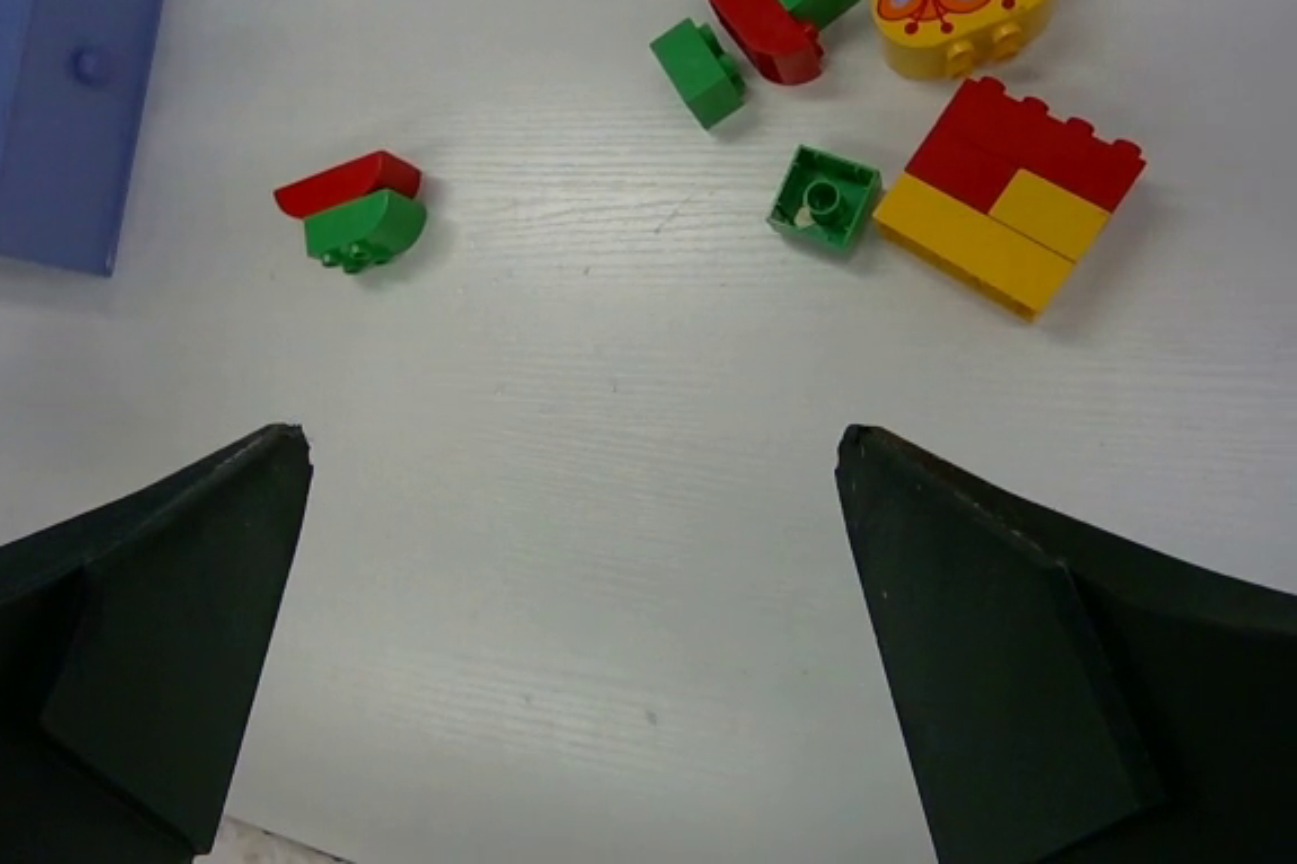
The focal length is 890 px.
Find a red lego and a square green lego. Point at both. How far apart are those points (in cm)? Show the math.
Red lego: pixel (783, 46), depth ≈ 33.1 cm
Square green lego: pixel (828, 192), depth ≈ 33.3 cm
Gap in the image plane ≈ 5.7 cm
Depth gap = 33.3 - 33.1 = 0.2 cm
Distance = √(gap in the image plane² + depth gap²) = √(5.7² + 0.2²) = 5.7 cm
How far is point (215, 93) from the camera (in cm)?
48.6
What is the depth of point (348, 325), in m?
0.43
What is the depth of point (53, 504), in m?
0.49
